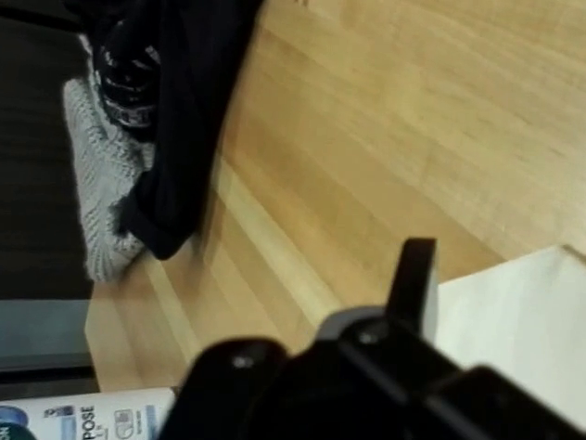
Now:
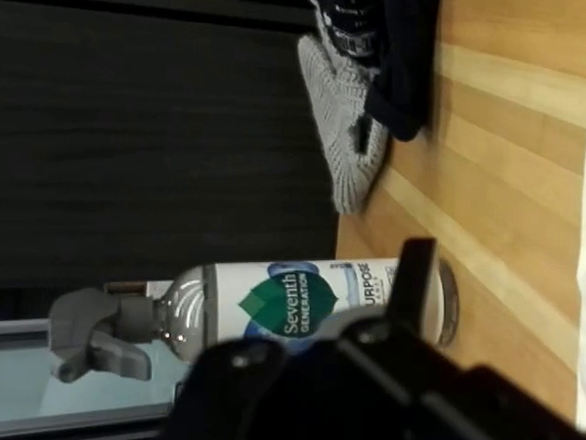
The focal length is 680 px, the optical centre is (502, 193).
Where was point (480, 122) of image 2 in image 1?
[245, 274]
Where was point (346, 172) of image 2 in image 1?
[102, 248]
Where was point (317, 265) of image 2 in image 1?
[27, 413]
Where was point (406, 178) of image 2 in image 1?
[168, 277]
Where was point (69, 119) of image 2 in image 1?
out of view
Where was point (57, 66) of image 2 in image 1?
out of view
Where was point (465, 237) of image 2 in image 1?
hidden
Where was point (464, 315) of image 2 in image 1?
out of view
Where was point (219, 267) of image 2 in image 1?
out of view
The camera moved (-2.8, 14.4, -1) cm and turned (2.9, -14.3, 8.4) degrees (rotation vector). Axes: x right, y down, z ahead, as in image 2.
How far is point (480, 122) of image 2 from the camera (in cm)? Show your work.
Match in image 1: (245, 274)
Lens distortion: small
Without the rotation = (245, 274) rotated by (-2.9, 14.3, -8.4) degrees = (440, 327)
Shift in y = 327 - 122 = 205 px
Pixels from centre = 327 - 193 = 134 px
Depth = (focal length · move down - pixels from centre · move ahead) / shift = (680 · 14.4 - 134 · (-1)) / 205 = (9792 - (-134)) / 205 = 9926 / 205 = 48.4 cm
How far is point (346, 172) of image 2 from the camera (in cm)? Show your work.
Match in image 1: (102, 248)
Lens distortion: small
Without the rotation = (102, 248) rotated by (-2.9, 14.3, -8.4) degrees = (316, 316)
Shift in y = 316 - 172 = 144 px
Pixels from centre = 316 - 193 = 123 px
Depth = (focal length · move down - pixels from centre · move ahead) / shift = (680 · 14.4 - 123 · (-1)) / 144 = (9792 - (-123)) / 144 = 9915 / 144 = 68.9 cm
